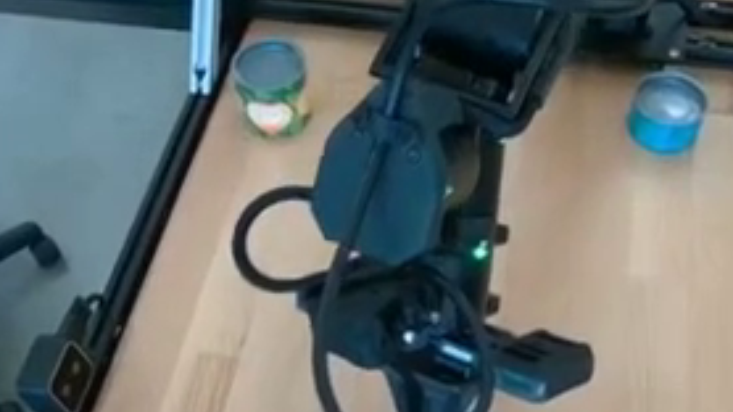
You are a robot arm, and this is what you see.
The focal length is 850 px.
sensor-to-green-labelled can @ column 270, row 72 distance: 72.1 cm
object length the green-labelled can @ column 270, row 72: 8.0 cm
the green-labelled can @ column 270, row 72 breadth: 5.6 cm
